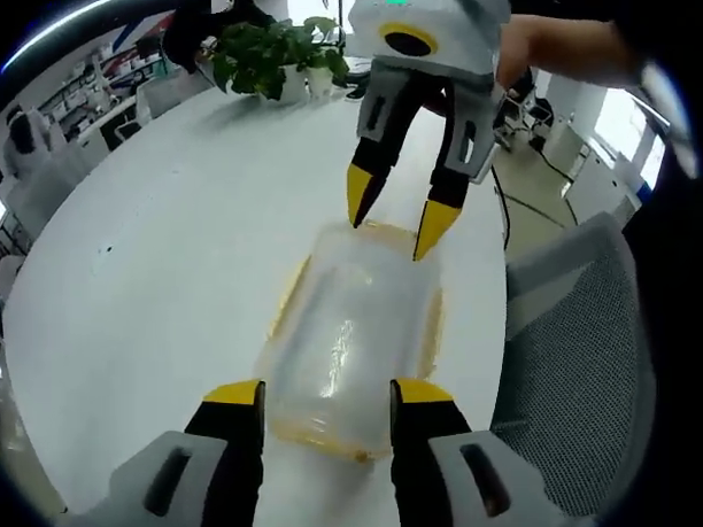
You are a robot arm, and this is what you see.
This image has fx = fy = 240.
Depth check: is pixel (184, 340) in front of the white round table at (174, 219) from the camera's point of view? Yes
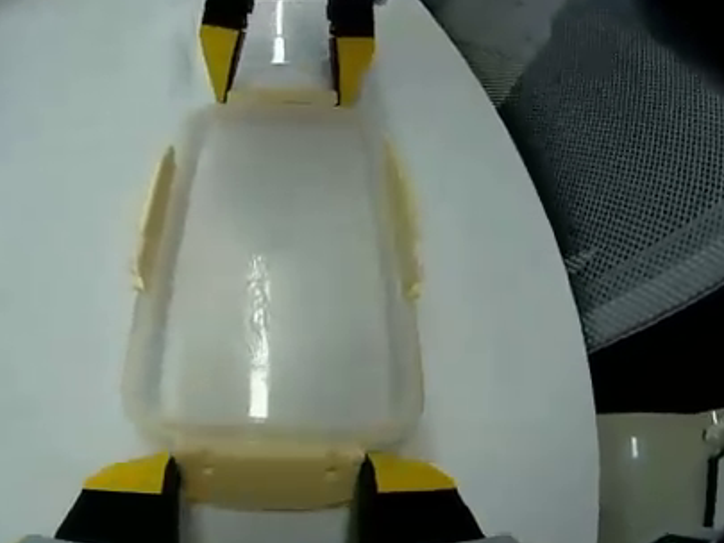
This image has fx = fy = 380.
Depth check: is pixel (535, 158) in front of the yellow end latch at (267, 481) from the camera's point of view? No
